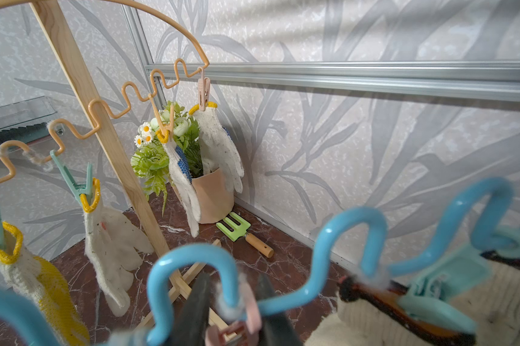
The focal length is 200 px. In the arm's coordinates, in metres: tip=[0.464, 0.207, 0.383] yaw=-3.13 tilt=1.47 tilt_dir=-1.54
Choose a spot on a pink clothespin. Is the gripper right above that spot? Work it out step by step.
Pink clothespin: pixel (248, 327)
Where the gripper would land: (232, 282)
Offset right in the image ≈ 0.008 m
Offset up in the image ≈ -0.022 m
Image right, in the arm's axes = (cos(yaw), sin(yaw)) = (cos(-3.13), sin(-3.13)) = (-1.000, -0.012)
Image up, in the arm's axes = (-sin(yaw), cos(yaw)) = (0.012, -1.000)
Move = offset right * image right + offset up * image up = 0.008 * (-1.000, -0.012) + (-0.022) * (0.012, -1.000) = (-0.008, 0.022) m
Goal = tip + move = (0.464, 0.207) + (-0.008, 0.022) = (0.456, 0.229) m
Length of the move = sqrt((-0.008)^2 + 0.022^2) = 0.023 m
Lined up (within 0.02 m)? 0.023 >= 0.02, so no
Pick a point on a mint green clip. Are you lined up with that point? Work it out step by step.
Mint green clip: pixel (79, 188)
Where the gripper would land: (232, 282)
Offset right in the image ≈ -0.206 m
Offset up in the image ≈ 0.154 m
Image right, in the arm's axes = (cos(yaw), sin(yaw)) = (cos(-3.13), sin(-3.13)) = (-1.000, -0.012)
Image up, in the arm's axes = (-sin(yaw), cos(yaw)) = (0.012, -1.000)
Move = offset right * image right + offset up * image up = -0.206 * (-1.000, -0.012) + 0.154 * (0.012, -1.000) = (0.208, -0.152) m
Goal = tip + move = (0.464, 0.207) + (0.208, -0.152) = (0.672, 0.055) m
Length of the move = sqrt(0.208^2 + (-0.152)^2) = 0.258 m
Lined up (within 0.02 m)? 0.258 >= 0.02, so no
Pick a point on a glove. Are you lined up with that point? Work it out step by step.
Glove: pixel (220, 156)
Where the gripper would land: (232, 282)
Offset right in the image ≈ -0.049 m
Offset up in the image ≈ 0.356 m
Image right, in the arm's axes = (cos(yaw), sin(yaw)) = (cos(-3.13), sin(-3.13)) = (-1.000, -0.012)
Image up, in the arm's axes = (-sin(yaw), cos(yaw)) = (0.012, -1.000)
Move = offset right * image right + offset up * image up = -0.049 * (-1.000, -0.012) + 0.356 * (0.012, -1.000) = (0.053, -0.355) m
Goal = tip + move = (0.464, 0.207) + (0.053, -0.355) = (0.517, -0.148) m
Length of the move = sqrt(0.053^2 + (-0.355)^2) = 0.359 m
Lined up (within 0.02 m)? 0.359 >= 0.02, so no
